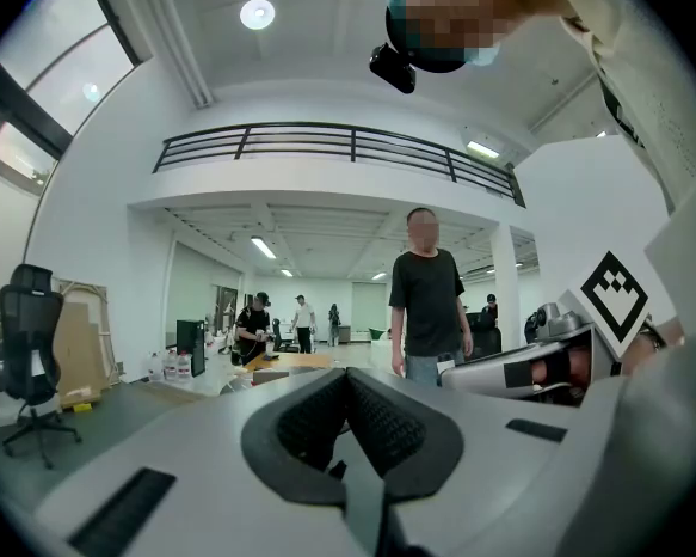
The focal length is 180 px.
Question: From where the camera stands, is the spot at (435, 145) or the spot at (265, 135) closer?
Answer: The spot at (265, 135)

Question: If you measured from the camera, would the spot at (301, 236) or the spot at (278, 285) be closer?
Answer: The spot at (301, 236)

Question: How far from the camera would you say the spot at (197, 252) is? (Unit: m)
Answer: 3.75 m

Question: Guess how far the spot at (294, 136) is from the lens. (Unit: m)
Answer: 2.24 m

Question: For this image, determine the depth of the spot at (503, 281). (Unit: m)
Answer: 2.27 m

